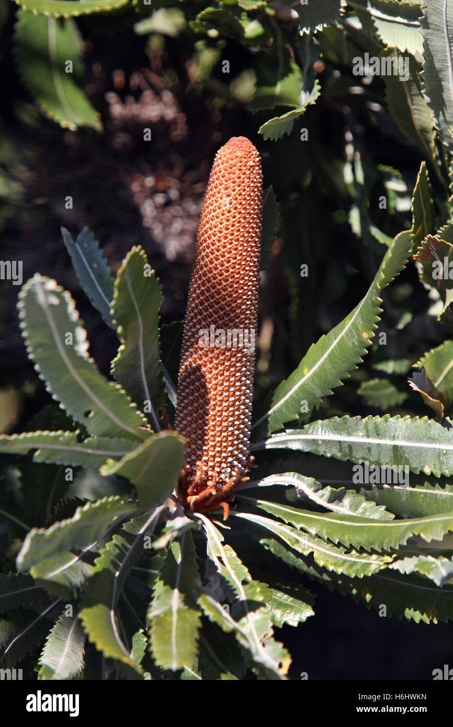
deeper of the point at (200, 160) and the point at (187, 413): point at (200, 160)
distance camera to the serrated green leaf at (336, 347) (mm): 291
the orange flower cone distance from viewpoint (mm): 289
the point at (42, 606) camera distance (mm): 306
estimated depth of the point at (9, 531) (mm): 345
